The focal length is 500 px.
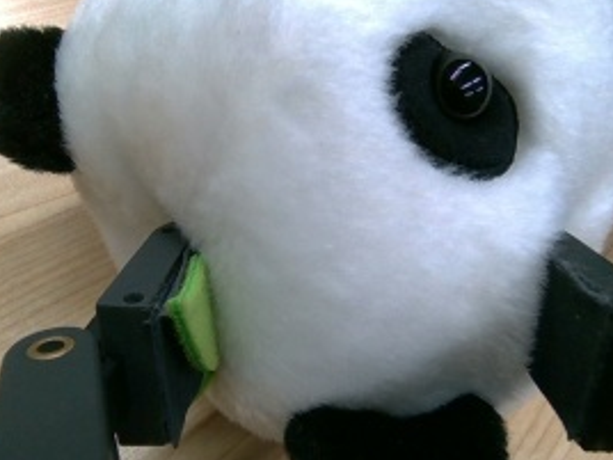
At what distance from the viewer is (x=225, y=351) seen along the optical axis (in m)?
0.08

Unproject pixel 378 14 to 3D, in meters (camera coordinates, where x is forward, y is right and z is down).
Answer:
(0.070, 0.010, -0.030)

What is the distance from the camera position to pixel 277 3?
2.71 inches

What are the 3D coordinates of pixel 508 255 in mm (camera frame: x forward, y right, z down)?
(69, 28, 4)

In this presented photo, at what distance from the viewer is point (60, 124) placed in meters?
0.10

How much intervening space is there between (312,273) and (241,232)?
1.3 centimetres

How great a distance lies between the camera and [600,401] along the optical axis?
0.06 metres

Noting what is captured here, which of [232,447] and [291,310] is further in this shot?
[232,447]

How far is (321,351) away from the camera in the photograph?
0.230ft

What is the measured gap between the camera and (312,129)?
0.07 meters

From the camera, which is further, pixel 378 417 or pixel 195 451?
pixel 195 451

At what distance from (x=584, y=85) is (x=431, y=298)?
0.127ft

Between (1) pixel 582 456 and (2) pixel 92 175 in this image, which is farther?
(1) pixel 582 456

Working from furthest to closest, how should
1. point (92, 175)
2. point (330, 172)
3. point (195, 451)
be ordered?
point (195, 451) → point (92, 175) → point (330, 172)

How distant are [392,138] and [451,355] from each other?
1.26 inches

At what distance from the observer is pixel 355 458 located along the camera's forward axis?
69 mm

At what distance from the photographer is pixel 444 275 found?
66mm

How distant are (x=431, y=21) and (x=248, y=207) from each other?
3.4 centimetres

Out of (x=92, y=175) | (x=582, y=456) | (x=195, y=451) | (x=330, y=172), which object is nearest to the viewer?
(x=330, y=172)

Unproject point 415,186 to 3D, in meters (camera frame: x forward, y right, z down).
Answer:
(0.064, 0.014, -0.006)

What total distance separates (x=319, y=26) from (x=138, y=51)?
0.100ft

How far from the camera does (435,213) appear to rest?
6.5cm

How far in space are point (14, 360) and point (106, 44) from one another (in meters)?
0.05
